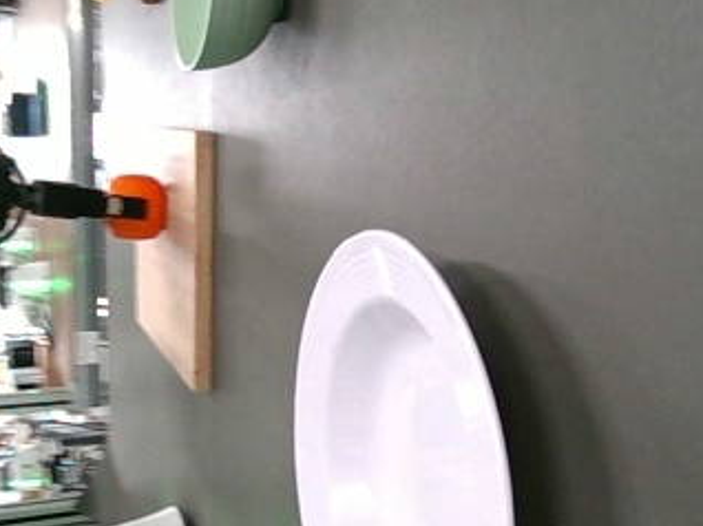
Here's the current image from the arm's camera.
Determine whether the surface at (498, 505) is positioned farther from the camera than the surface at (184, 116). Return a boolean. false
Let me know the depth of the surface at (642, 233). Its depth is about 0.265m.
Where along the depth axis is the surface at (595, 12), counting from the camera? Its depth is about 0.287m.
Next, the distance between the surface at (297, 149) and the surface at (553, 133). Close to 0.282m.
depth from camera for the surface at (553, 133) Somewhere near 0.310m.
